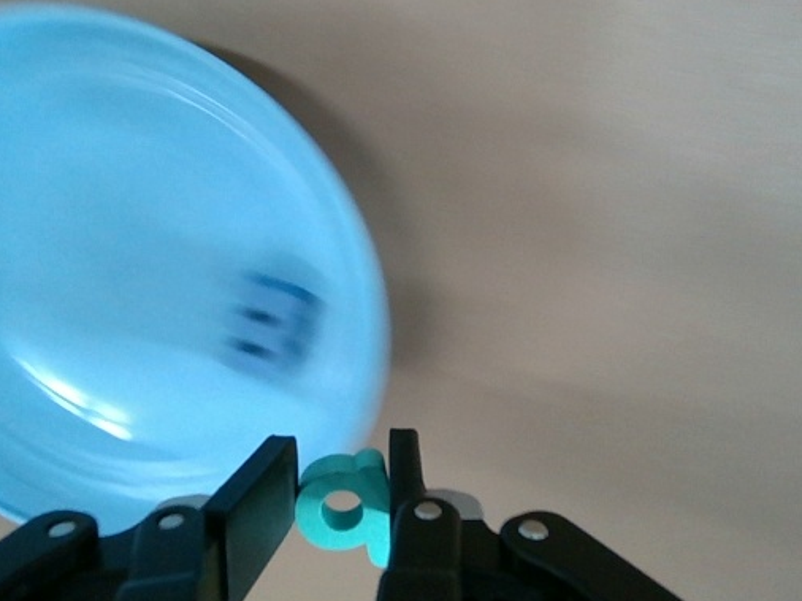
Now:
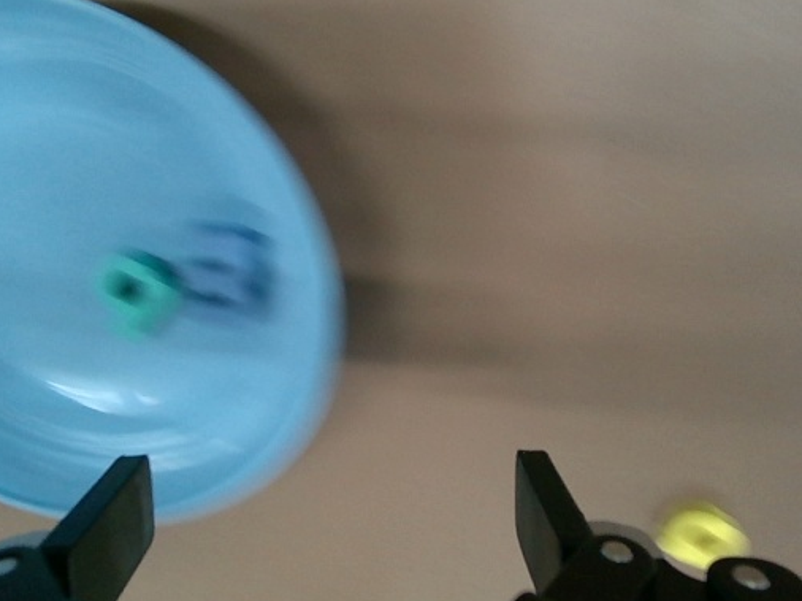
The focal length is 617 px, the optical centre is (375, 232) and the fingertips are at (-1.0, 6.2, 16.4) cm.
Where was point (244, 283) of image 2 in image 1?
[286, 338]
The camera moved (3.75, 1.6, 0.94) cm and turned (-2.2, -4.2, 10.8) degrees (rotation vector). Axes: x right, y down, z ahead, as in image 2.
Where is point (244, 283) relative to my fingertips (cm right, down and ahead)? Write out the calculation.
Same point in image 1: (286, 338)
Lens distortion: small
Without the rotation = (286, 338) rotated by (2.2, 4.2, -10.8) degrees = (351, 324)
Disparity in x = 351 - 244 = 107 px
Pixels from centre = 351 - 375 = -24 px
Depth = (focal length * move right - pixels from centre * move ahead) / disparity = (617 * 3.75 - (-24) * 0.94) / 107 = (2313.75 - (-22.56)) / 107 = 2336.31 / 107 = 21.8 cm
Right of the camera = (x - centre x) * depth / focal length = (244 - 375) * 21.8 / 617 = -4.6 cm
Down from the camera = (y - centre y) * depth / focal length = (283 - 232) * 21.8 / 617 = 1.8 cm
From the fingertips = (right, down, depth) - fingertips = (-4.6, 1.8, 21.8) - (-1.0, 6.2, 16.4) = (-3.6, -4.4, 5.4) cm
Between the fingers? no
